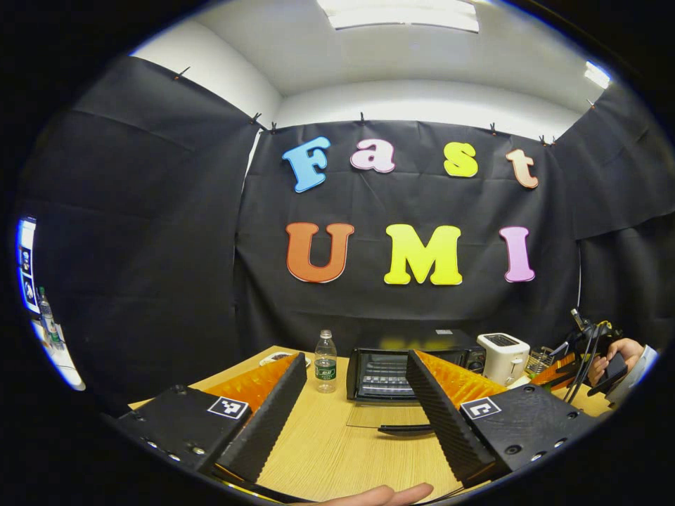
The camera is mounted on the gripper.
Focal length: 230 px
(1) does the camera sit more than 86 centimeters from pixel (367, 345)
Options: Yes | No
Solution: No
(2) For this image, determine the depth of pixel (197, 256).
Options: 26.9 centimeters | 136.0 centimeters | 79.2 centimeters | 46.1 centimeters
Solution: 79.2 centimeters
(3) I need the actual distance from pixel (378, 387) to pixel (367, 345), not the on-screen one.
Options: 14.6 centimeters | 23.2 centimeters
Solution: 14.6 centimeters
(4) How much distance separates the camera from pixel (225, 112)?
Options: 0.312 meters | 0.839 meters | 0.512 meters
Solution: 0.839 meters
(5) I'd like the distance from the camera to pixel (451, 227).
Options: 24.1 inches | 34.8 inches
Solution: 34.8 inches
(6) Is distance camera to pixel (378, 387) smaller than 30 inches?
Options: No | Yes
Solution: Yes
